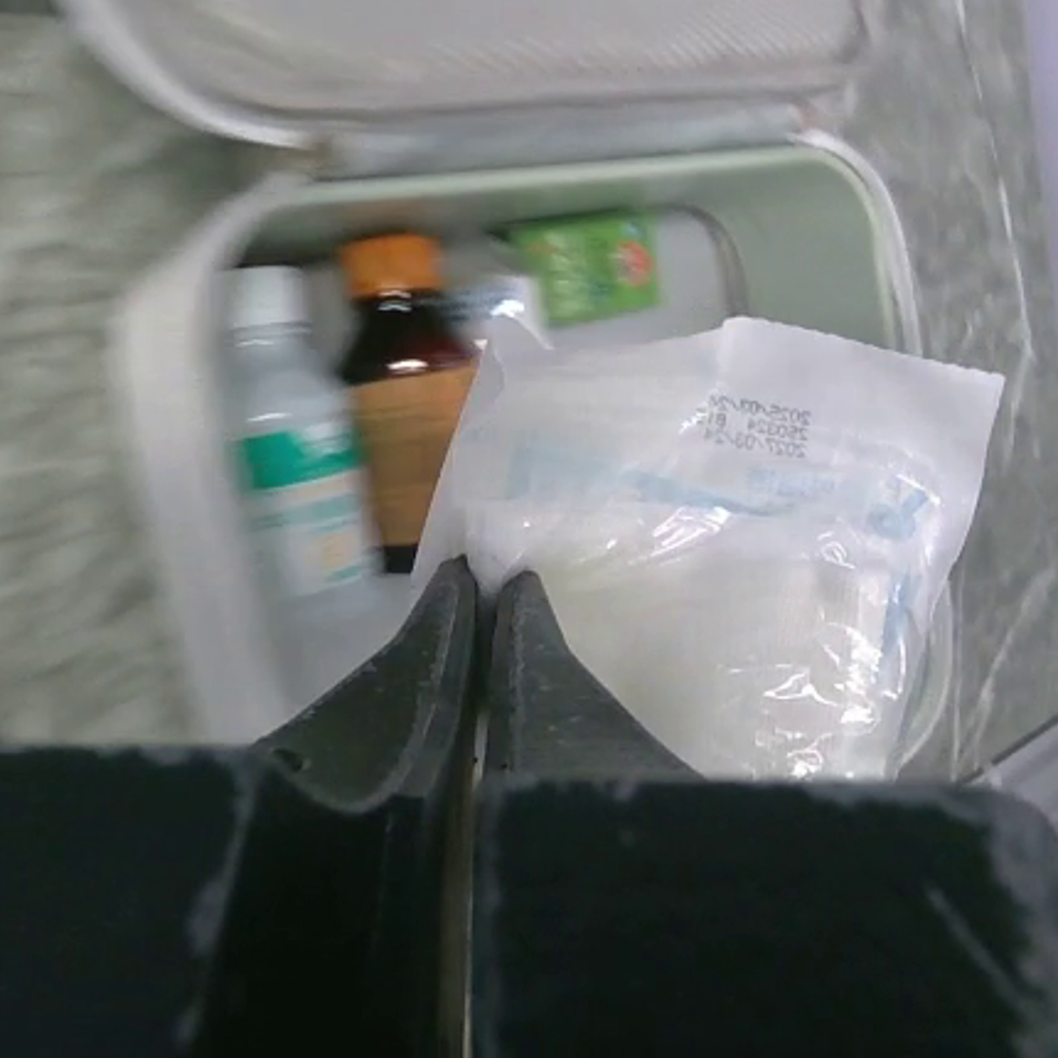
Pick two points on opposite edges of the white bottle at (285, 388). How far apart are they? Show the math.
Real size ≈ 8.9 cm
Edge pixels: (262, 266), (324, 592)
Size in pixels = sqrt((324 - 262)^2 + (592 - 266)^2) = 332 px
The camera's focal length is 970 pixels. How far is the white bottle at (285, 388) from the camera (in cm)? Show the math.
Depth = focal length * real size / size in pixels = 970 * 8.9 / 332 = 26.0 cm
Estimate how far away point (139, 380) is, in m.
0.257
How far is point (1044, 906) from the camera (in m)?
0.031
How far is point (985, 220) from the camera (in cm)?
51.4
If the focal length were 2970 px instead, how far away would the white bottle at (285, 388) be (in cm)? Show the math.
Depth = focal length * real size / size in pixels = 2970 * 8.9 / 332 = 79.6 cm
